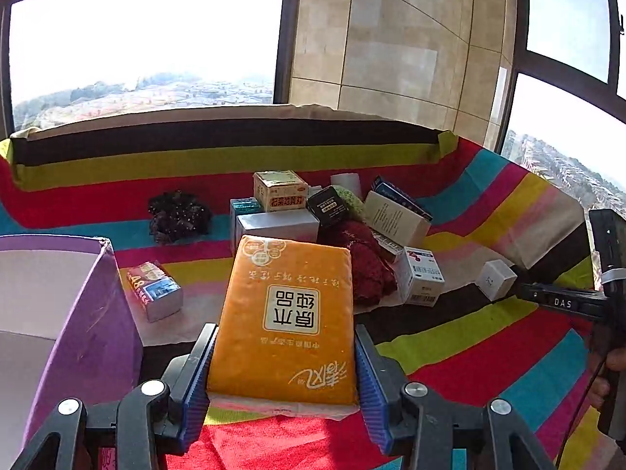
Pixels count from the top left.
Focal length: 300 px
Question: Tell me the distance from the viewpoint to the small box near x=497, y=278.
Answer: 32.0 centimeters

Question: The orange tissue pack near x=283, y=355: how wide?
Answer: 4.7 centimeters

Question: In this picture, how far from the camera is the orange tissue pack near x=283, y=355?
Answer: 9.6 centimeters

